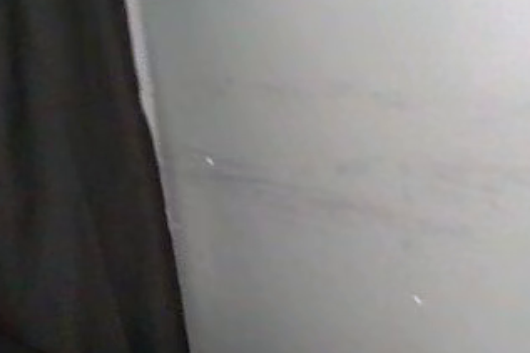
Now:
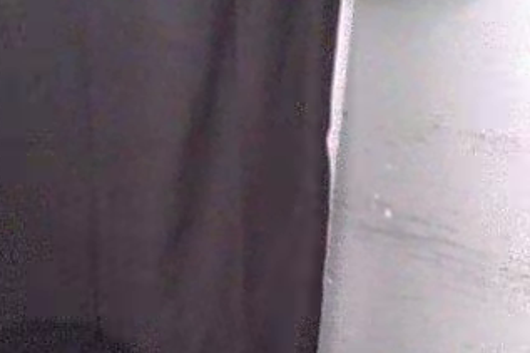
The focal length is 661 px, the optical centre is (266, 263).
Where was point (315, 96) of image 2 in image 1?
[118, 66]
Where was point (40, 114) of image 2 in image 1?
out of view
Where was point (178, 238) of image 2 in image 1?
[24, 223]
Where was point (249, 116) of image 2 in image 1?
[61, 98]
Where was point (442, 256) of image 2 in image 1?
[260, 192]
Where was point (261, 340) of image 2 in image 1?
[128, 288]
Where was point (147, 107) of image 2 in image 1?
out of view
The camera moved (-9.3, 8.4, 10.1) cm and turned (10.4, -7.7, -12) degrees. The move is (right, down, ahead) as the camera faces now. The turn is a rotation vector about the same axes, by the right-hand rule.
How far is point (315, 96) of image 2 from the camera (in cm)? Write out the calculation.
Same point in image 1: (118, 66)
Lens distortion: small
With the camera's turn undone = (118, 66) rotated by (-10.4, 7.7, 12) degrees = (242, 177)
Parallax in y = 177 - 96 = 81 px
Pixels from centre = 177 - 263 = -86 px
Depth = (focal length · move down - pixels from centre · move ahead) / parallax = (661 · 8.4 - (-86) · 10.1) / 81 = (5552.4 - (-868.6)) / 81 = 6421 / 81 = 79.3 cm
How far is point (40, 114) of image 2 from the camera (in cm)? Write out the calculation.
Same point in image 1: out of view, so can't triangulate
Estimated depth ≈ 69.6 cm
